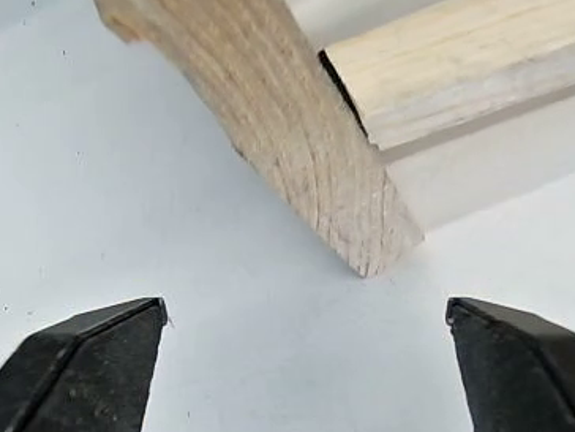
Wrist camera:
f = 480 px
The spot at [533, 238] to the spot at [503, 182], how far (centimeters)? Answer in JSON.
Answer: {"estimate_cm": 2.2}
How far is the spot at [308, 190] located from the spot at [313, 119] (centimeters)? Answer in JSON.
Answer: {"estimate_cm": 2.0}
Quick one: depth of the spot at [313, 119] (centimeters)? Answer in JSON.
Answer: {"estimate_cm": 11.2}
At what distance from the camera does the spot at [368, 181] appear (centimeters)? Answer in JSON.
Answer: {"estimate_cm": 13.1}
